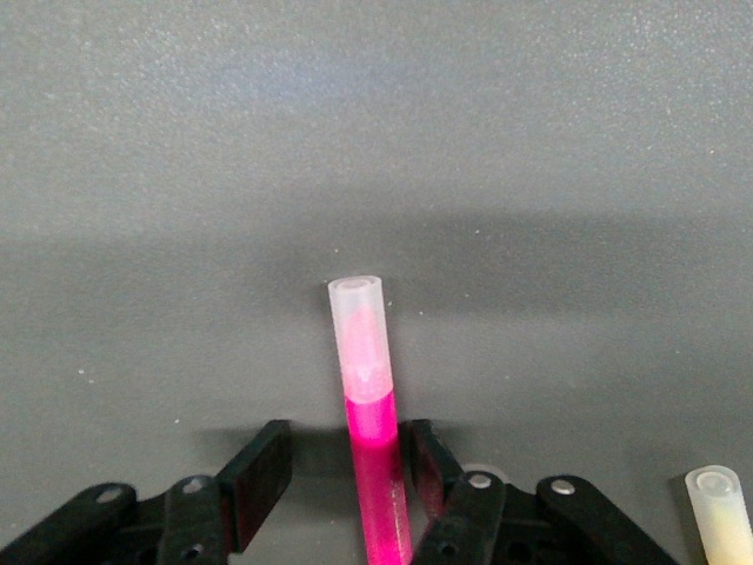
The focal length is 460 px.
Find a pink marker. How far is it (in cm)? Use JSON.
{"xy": [357, 300], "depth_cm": 13.4}
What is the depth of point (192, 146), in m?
0.129
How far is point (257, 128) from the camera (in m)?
0.128
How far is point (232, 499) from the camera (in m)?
0.112
